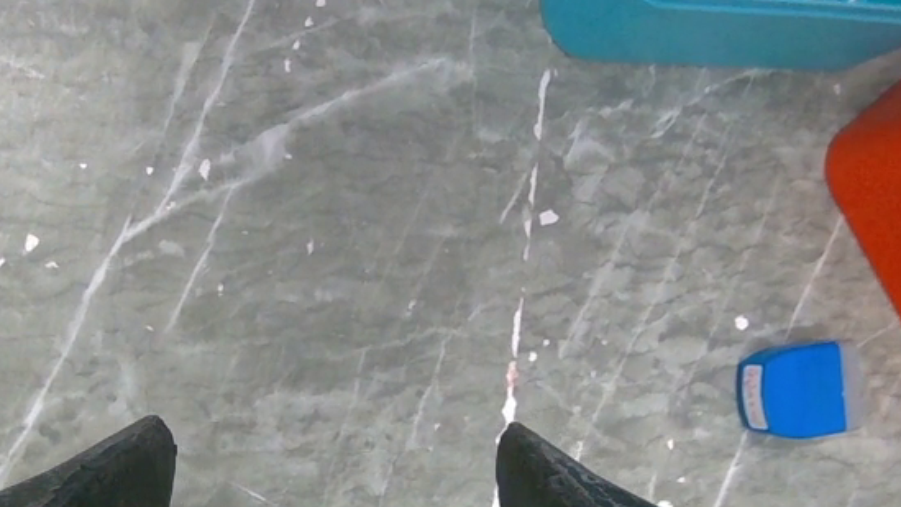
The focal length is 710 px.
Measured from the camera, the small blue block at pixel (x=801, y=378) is 318 millimetres away.
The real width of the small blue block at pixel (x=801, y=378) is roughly 57 millimetres.
